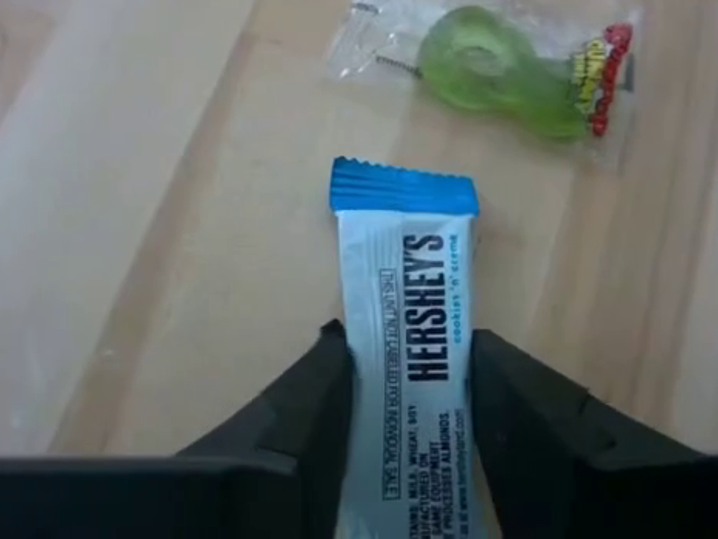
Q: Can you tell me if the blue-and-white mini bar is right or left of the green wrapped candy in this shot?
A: left
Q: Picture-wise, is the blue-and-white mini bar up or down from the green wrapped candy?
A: down
